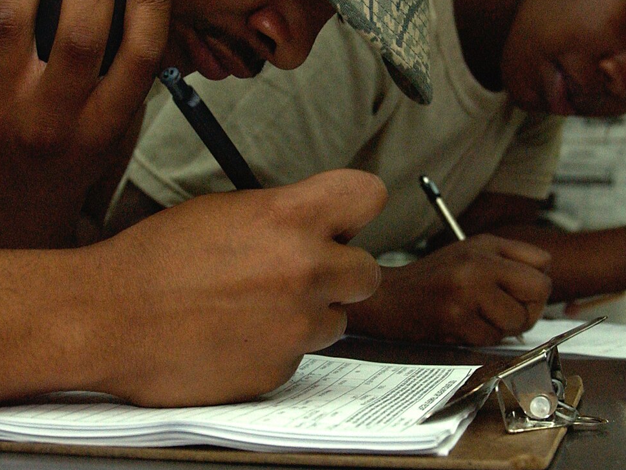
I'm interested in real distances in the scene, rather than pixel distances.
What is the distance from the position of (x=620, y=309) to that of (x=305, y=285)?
90 cm

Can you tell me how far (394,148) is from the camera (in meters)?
1.29

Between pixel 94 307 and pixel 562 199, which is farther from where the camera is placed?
pixel 562 199

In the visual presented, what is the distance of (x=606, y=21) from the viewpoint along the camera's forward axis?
1.21 metres

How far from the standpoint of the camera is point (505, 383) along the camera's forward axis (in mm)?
571

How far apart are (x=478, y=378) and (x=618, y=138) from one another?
375 centimetres

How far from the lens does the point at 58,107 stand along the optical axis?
0.72 metres

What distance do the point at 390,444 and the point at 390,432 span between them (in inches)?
0.4

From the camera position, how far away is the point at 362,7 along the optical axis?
2.22ft

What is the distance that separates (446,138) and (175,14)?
2.09 ft

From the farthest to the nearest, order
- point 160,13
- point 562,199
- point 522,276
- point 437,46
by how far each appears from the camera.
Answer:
1. point 562,199
2. point 437,46
3. point 522,276
4. point 160,13

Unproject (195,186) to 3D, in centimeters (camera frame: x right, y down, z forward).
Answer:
(-12, -5, 107)

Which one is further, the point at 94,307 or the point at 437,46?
the point at 437,46

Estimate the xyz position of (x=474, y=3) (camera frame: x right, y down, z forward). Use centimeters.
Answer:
(21, -30, 133)

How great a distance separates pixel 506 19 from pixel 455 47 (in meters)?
0.07

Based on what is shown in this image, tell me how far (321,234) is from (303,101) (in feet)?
1.66

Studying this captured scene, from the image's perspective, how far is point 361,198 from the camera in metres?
0.63

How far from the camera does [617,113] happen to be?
132cm

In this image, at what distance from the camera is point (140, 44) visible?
69 cm

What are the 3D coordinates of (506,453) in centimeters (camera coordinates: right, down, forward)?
(10, 11, 51)

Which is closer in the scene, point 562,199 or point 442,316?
point 442,316

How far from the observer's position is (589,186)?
4.10 meters

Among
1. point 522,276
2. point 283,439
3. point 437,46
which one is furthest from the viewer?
point 437,46
